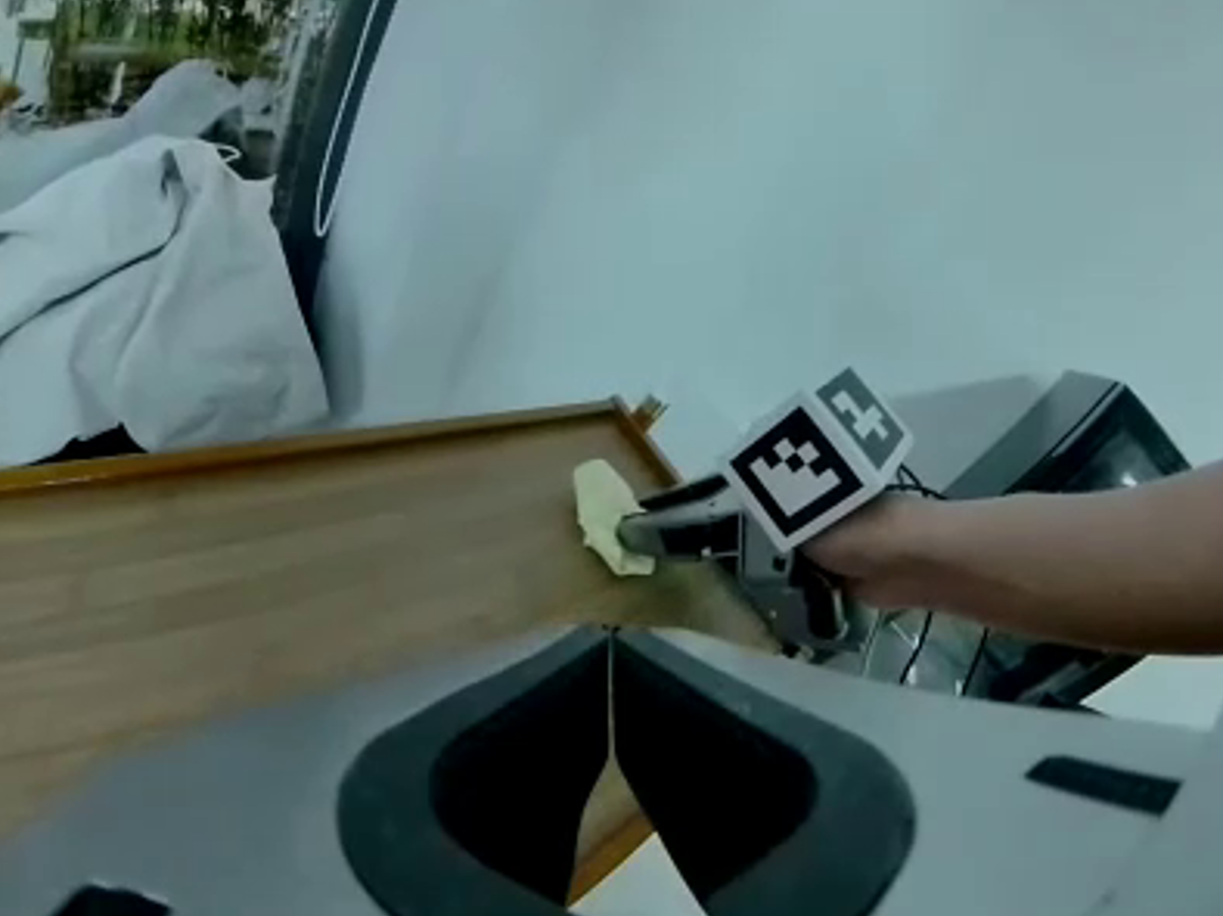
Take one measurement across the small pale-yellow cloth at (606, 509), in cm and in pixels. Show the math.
True size ≈ 9.4 cm
Edge pixels: (593, 460), (626, 577)
Size in pixels = √((626 − 593)² + (577 − 460)²) = 122 px
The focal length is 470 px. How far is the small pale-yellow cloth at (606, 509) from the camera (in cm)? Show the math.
Depth = focal length × true size / size in pixels = 470 × 9.4 / 122 = 36.2 cm
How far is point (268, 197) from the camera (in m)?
0.40
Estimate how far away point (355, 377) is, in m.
0.54
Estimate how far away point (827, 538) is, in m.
0.23
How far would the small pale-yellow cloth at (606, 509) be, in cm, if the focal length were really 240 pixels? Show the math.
Depth = focal length × true size / size in pixels = 240 × 9.4 / 122 = 18.5 cm
